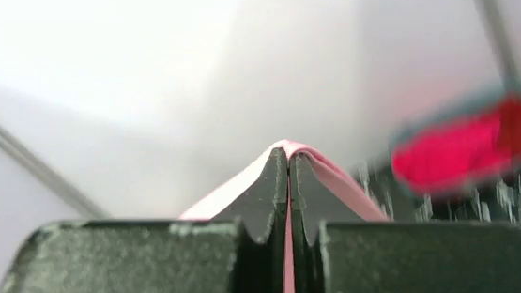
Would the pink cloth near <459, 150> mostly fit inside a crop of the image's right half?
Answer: yes
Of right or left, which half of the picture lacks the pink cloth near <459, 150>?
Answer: left
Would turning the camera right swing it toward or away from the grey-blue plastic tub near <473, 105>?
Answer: toward
